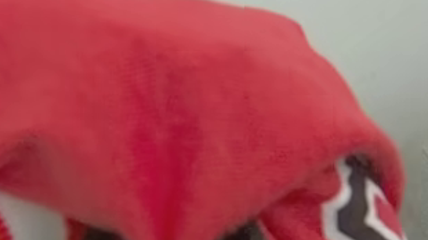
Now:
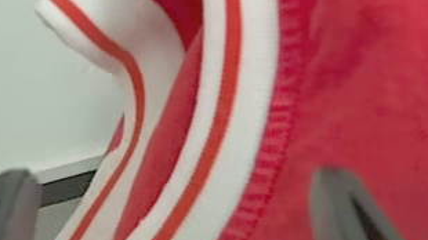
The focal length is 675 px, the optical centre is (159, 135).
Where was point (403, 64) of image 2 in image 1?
moved
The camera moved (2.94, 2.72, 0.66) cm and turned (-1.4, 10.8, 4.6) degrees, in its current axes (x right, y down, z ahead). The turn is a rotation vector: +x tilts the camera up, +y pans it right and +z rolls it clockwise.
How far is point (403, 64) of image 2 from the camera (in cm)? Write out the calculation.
Same point in image 1: it moved, so can't triangulate
Depth ≈ 13.1 cm
